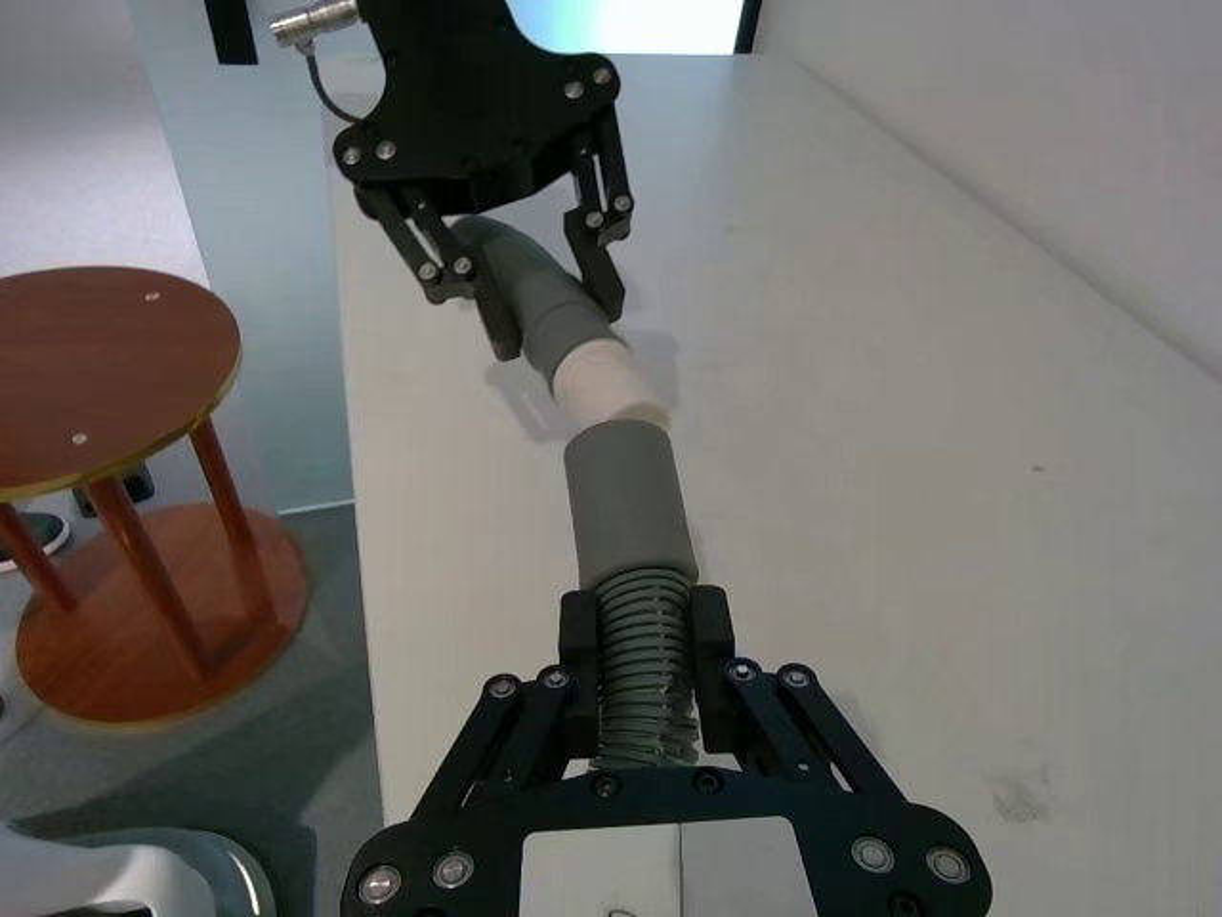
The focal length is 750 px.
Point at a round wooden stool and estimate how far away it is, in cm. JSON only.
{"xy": [176, 606], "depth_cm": 92.1}
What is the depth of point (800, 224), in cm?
55.1
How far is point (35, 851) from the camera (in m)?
0.603
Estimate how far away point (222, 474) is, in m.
1.088
